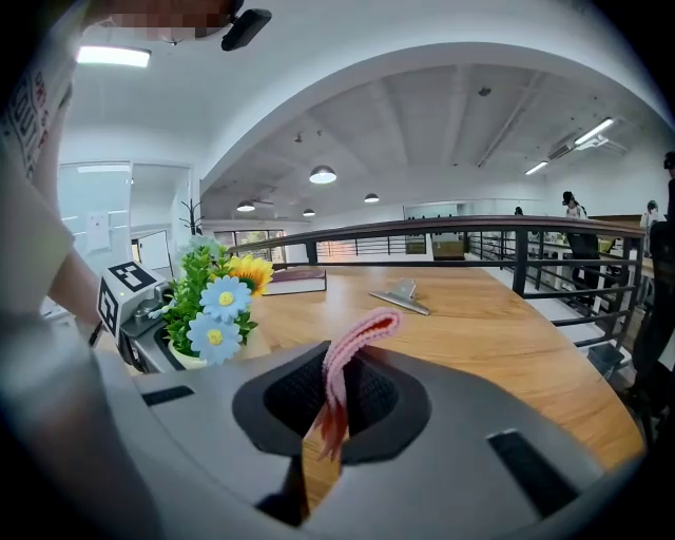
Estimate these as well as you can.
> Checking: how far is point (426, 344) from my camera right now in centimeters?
21.6cm
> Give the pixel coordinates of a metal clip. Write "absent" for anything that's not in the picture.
(401, 299)
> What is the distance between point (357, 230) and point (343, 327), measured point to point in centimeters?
70.1cm
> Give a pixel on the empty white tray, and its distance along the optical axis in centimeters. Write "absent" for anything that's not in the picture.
absent
